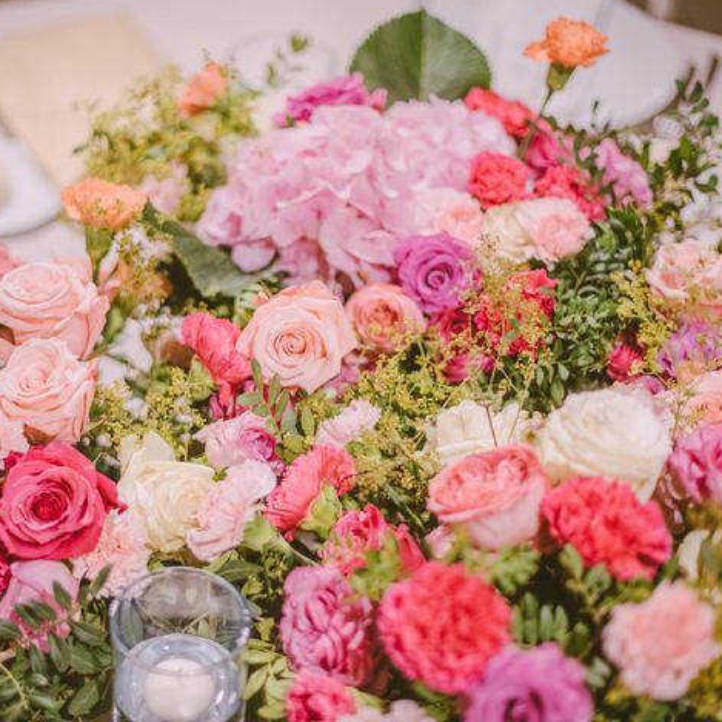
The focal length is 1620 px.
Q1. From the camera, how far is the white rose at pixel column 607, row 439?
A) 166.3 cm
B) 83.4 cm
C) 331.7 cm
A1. B

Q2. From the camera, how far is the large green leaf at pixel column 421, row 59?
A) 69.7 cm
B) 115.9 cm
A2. B

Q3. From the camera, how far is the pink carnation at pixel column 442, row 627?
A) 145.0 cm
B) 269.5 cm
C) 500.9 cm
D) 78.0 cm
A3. D

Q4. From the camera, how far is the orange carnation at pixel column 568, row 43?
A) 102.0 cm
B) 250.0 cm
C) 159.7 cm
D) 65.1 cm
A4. A

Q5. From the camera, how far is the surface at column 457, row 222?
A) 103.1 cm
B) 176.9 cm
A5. A

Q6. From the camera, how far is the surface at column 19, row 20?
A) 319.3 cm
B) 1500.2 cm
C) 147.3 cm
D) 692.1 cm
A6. C

